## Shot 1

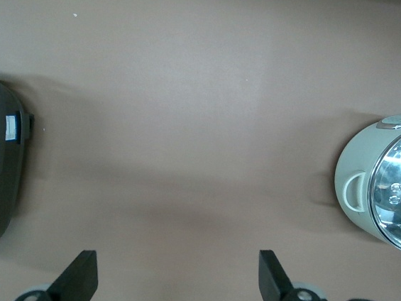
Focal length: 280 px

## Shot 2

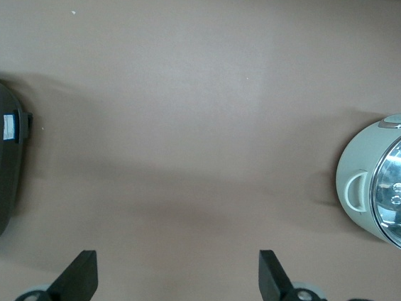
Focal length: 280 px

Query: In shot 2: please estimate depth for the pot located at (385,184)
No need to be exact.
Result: 0.54 meters
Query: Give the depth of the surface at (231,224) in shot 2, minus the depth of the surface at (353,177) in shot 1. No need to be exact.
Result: 0.12 meters
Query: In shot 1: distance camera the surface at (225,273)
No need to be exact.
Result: 0.62 meters
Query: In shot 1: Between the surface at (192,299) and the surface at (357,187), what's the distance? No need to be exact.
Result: 0.43 meters
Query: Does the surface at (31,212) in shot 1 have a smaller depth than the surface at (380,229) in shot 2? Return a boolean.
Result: false
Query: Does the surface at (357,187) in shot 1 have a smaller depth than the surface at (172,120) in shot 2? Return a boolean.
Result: true
